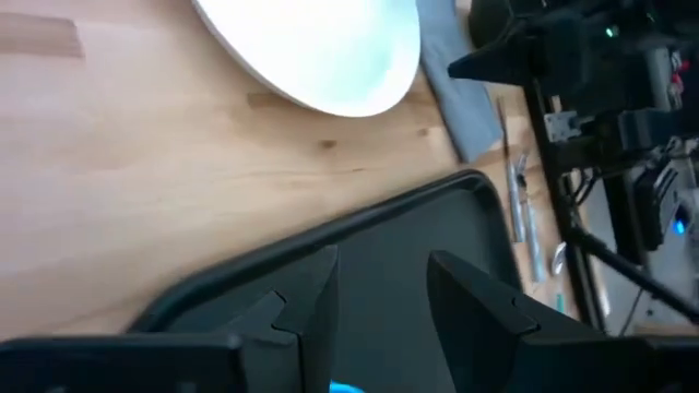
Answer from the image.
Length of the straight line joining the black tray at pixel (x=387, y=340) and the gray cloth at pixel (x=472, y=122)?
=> 30 cm.
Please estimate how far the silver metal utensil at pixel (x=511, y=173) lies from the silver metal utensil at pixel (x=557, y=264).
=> 19 cm.
